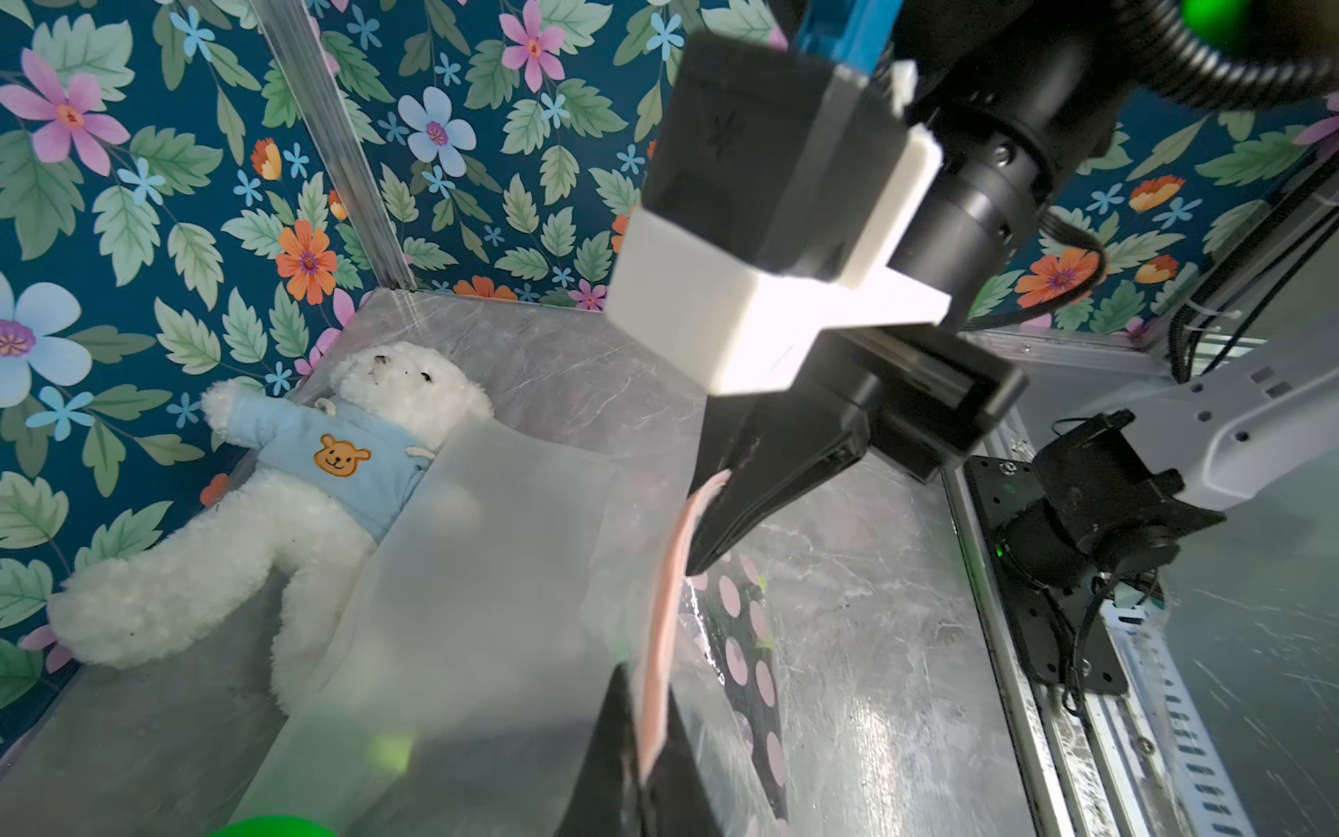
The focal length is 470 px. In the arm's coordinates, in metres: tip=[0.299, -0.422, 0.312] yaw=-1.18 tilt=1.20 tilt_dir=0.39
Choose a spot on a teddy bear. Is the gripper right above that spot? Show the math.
Teddy bear: at (290, 506)
Where the gripper would land: (647, 685)
Error right in the picture ≈ -0.271 m
Error up in the picture ≈ 0.166 m
Picture right, in the arm's axes = (cos(yaw), sin(yaw)) = (cos(-1.18), sin(-1.18)) = (0.381, -0.925)
Picture up, in the arm's axes = (-sin(yaw), cos(yaw)) = (0.925, 0.381)
Move = error right × picture right + error up × picture up = -0.271 × (0.381, -0.925) + 0.166 × (0.925, 0.381) = (0.050, 0.314) m
Goal = tip + move = (0.299, -0.422) + (0.050, 0.314) = (0.349, -0.108) m
Length of the move = √(0.050² + 0.314²) = 0.318 m
Lined up (within 0.02 m)? 0.318 ≥ 0.02, so no
